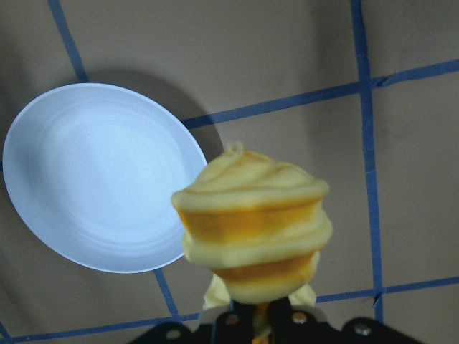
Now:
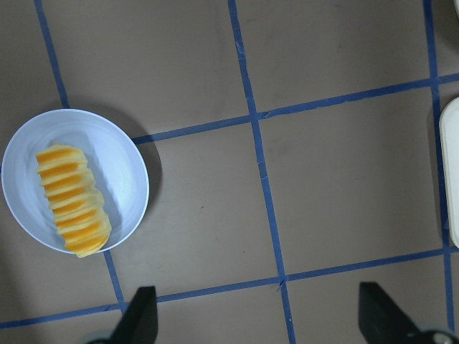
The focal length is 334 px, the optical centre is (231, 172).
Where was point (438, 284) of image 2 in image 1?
out of view
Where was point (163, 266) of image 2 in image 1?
hidden
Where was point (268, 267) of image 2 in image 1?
[363, 278]
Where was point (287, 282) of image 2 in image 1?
[385, 295]
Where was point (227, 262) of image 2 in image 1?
hidden
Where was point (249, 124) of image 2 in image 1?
[356, 96]
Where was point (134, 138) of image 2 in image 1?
[186, 120]
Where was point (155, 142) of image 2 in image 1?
[217, 126]
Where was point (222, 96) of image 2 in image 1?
[319, 54]
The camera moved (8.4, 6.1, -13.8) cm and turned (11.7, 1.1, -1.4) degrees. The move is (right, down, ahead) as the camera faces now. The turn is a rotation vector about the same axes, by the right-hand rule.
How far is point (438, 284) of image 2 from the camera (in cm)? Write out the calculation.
Same point in image 1: out of view, so can't triangulate
Depth by eye ≈ 48.7 cm
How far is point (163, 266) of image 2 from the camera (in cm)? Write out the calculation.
Same point in image 1: hidden, so can't triangulate
Depth by eye ≈ 49.3 cm
